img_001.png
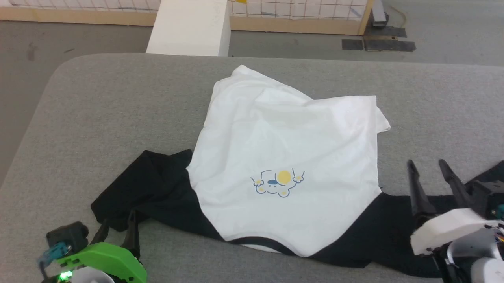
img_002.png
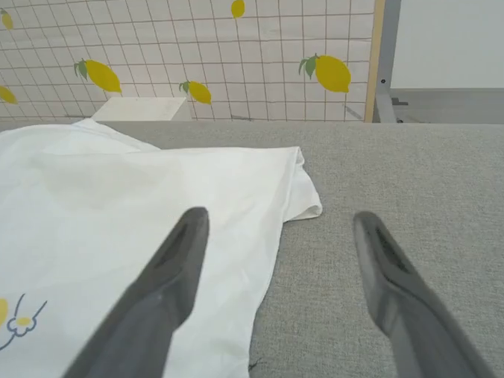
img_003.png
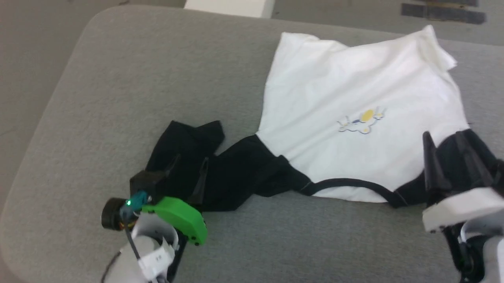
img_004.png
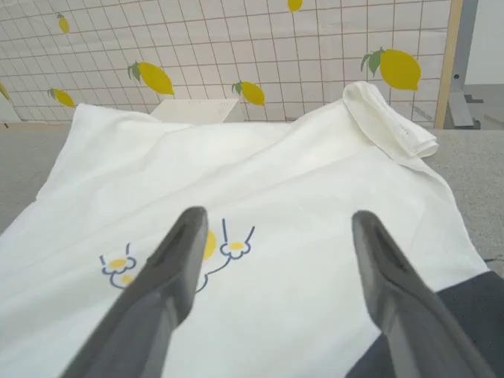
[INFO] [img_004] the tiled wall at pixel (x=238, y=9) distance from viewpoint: 29.6 inches
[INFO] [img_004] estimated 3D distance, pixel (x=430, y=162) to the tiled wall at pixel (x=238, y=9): 24.4 inches
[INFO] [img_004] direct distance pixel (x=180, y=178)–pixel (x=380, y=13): 22.9 inches
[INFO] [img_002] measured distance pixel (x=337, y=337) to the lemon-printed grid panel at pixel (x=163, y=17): 32.1 inches
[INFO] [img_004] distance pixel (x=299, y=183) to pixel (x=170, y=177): 4.0 inches
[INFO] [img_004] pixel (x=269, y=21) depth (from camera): 29.4 inches
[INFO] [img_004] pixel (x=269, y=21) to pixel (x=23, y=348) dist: 28.2 inches
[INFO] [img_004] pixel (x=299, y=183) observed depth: 9.5 inches
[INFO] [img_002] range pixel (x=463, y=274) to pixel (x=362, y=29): 25.9 inches
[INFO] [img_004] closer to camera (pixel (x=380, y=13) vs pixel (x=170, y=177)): pixel (x=170, y=177)
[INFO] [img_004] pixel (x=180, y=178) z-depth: 11.1 inches
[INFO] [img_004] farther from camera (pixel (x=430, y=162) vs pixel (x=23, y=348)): pixel (x=430, y=162)
